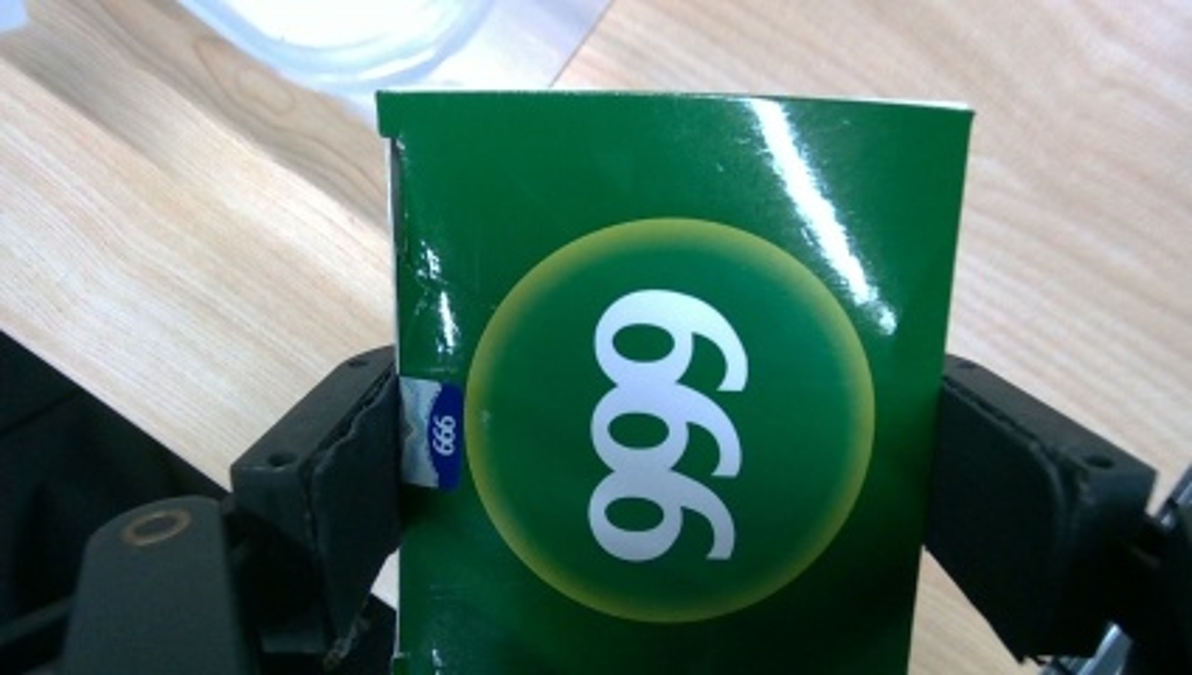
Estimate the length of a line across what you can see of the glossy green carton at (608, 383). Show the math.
True size ≈ 7.1 cm
Edge pixels: (403, 383), (937, 383)
Apparent size = 937 - 403 = 534 px
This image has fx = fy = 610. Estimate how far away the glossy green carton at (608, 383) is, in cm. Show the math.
Distance from the camera = focal length * true size / apparent size = 610 * 7.1 / 534 = 8.1 cm
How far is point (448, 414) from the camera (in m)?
0.083
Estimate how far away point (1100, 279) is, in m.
0.223
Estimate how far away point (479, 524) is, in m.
0.085
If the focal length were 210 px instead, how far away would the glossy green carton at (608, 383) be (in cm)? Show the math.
Distance from the camera = focal length * true size / apparent size = 210 * 7.1 / 534 = 2.8 cm
